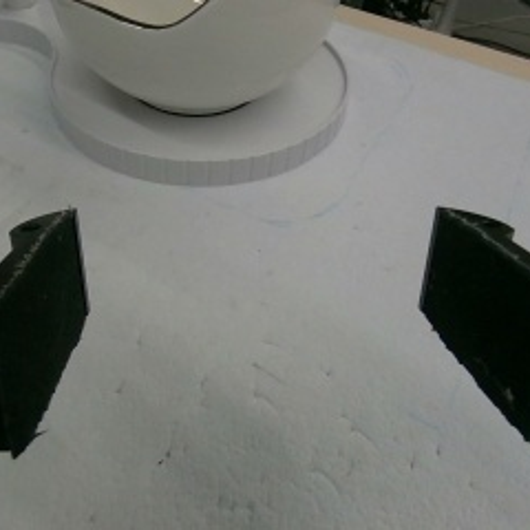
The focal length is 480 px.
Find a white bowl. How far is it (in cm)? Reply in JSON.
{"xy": [197, 56], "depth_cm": 19.0}
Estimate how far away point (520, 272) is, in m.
0.08
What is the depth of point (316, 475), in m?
0.15
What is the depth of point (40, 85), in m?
0.28
